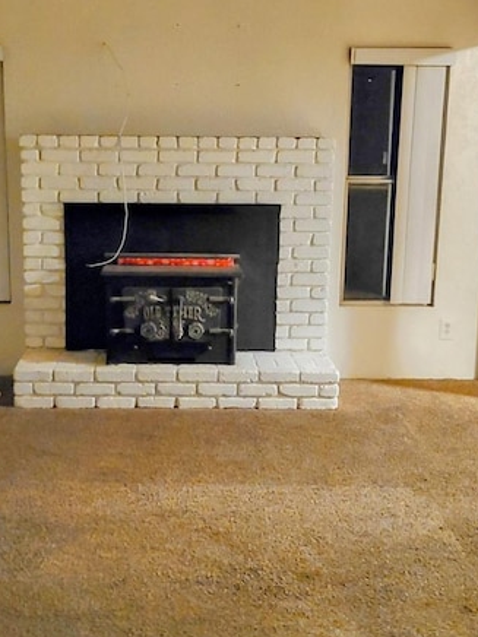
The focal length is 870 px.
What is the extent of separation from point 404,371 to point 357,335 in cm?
36

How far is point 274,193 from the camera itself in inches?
187

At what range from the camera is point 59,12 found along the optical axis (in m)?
4.68

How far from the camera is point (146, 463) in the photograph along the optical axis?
3.71 m

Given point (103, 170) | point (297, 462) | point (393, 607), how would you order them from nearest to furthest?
point (393, 607), point (297, 462), point (103, 170)

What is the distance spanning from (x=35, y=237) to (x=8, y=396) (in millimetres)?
869

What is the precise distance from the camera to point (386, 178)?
5.00 m

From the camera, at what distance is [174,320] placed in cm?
446

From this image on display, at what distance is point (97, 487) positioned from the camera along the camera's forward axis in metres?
3.44

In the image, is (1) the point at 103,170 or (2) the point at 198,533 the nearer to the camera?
(2) the point at 198,533

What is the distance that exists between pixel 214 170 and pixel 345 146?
30.2 inches

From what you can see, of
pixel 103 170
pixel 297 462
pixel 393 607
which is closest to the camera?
pixel 393 607

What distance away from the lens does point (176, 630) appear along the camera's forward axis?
2.43 m

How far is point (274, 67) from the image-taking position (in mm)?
4824

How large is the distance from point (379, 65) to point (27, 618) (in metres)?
3.57

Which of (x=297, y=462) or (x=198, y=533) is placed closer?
(x=198, y=533)

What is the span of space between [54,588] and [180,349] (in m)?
2.02

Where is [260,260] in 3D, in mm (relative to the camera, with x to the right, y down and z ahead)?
(115, -312, 4781)

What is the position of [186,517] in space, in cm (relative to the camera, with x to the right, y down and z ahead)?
(-19, 73, 317)

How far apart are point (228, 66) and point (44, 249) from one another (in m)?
1.41

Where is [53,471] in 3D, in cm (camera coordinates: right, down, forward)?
(-78, 64, 359)

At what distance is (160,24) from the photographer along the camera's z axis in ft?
15.5
